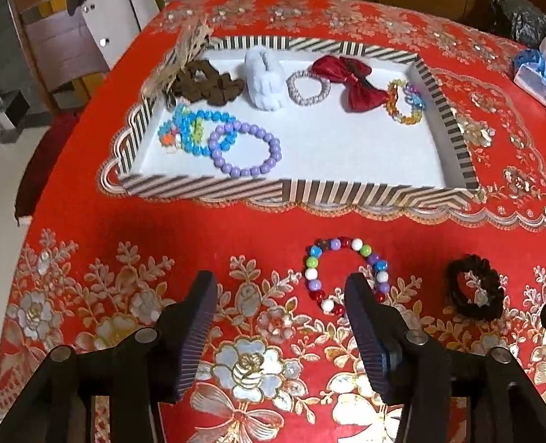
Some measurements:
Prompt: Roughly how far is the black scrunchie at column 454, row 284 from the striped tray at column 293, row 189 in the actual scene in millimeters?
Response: ~162 mm.

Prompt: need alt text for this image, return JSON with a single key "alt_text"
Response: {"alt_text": "Black gripper fingers over a red floral tablecloth with a beaded bracelet, a black hair tie and a striped-edge tray of hair accessories and bracelets"}

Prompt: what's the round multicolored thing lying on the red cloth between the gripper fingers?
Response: a beaded bracelet

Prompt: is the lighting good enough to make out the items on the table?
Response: Yes, the scene is bright enough and the items on the table are clearly visible.

